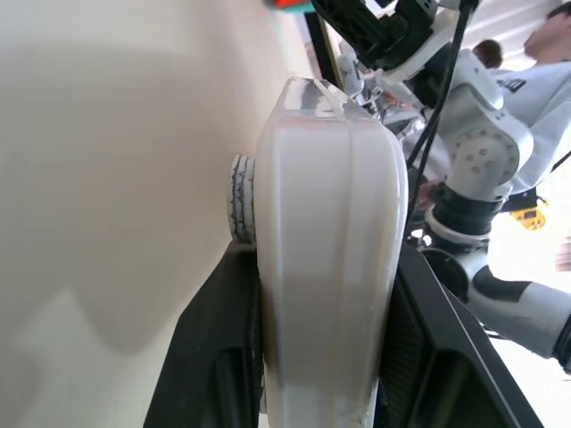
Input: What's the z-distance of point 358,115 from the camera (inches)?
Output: 2.7
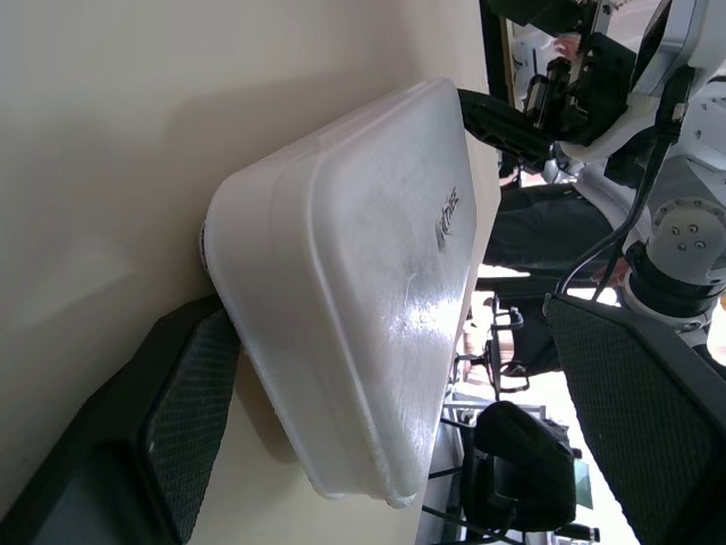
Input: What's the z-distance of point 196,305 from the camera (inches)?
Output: 3.2
